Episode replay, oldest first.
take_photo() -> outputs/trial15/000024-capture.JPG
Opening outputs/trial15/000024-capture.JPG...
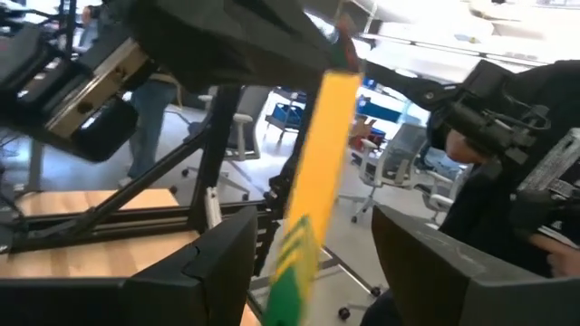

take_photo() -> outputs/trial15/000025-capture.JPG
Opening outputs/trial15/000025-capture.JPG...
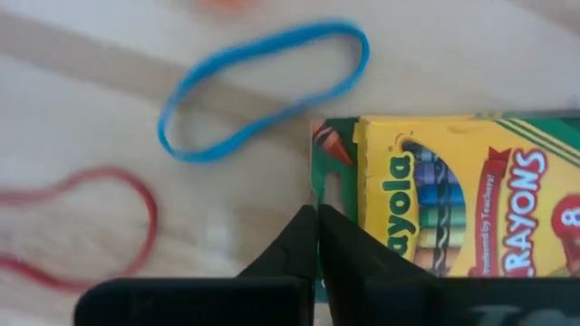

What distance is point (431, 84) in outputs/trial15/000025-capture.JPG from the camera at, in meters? Roughly 0.11 m.
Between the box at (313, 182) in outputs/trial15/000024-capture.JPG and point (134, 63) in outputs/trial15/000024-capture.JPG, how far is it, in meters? Straight line: 0.11 m.
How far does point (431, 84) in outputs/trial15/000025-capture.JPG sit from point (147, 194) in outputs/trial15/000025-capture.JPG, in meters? Around 0.11 m.
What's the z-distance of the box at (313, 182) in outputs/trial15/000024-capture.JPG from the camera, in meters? Estimated at 0.08 m.
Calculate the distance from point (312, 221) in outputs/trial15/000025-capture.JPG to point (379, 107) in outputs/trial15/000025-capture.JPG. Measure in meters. That's roughly 0.05 m.
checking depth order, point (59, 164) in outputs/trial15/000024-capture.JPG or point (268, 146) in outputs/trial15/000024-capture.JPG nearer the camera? Point (59, 164) in outputs/trial15/000024-capture.JPG sits closer.
